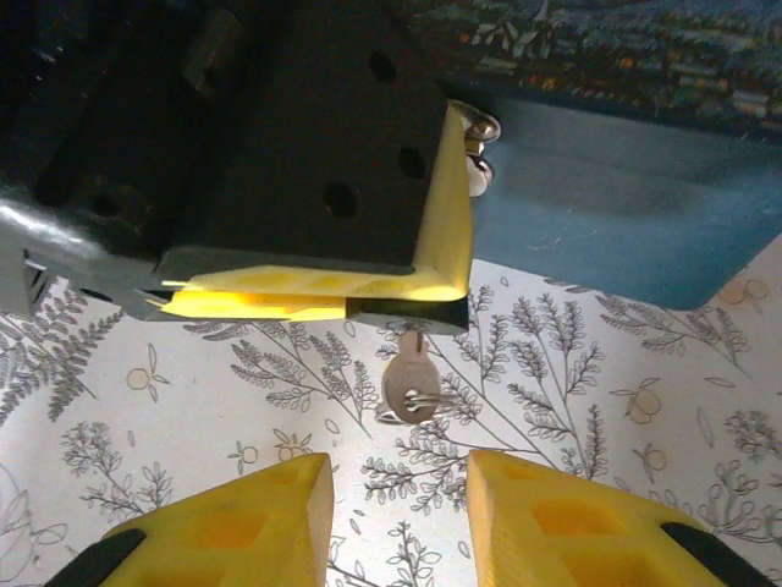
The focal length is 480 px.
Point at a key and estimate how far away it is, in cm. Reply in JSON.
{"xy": [407, 380], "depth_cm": 10.9}
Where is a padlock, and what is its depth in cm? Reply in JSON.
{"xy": [478, 147], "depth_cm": 11.1}
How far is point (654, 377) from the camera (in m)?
0.179
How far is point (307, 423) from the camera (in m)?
0.174
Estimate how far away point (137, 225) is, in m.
0.060
